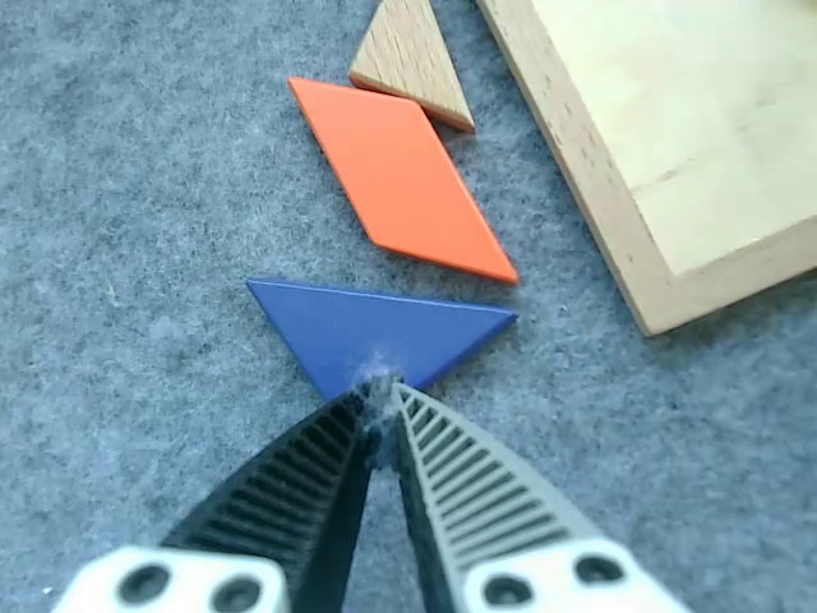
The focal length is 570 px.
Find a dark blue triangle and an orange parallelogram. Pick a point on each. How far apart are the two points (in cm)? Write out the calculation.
Dark blue triangle: pixel (350, 337), depth ≈ 13.4 cm
Orange parallelogram: pixel (415, 207), depth ≈ 13.4 cm
Offset in the image plane ≈ 3.4 cm
Depth offset = 13.4 - 13.4 = 0.0 cm
Total distance = √(offset in the image plane² + depth offset²) = √(3.4² + 0.0²) = 3.4 cm
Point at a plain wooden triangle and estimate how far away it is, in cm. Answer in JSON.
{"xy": [401, 60], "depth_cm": 13.8}
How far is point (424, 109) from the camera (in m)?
0.137
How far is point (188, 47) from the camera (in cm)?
16.0
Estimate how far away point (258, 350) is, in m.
0.148
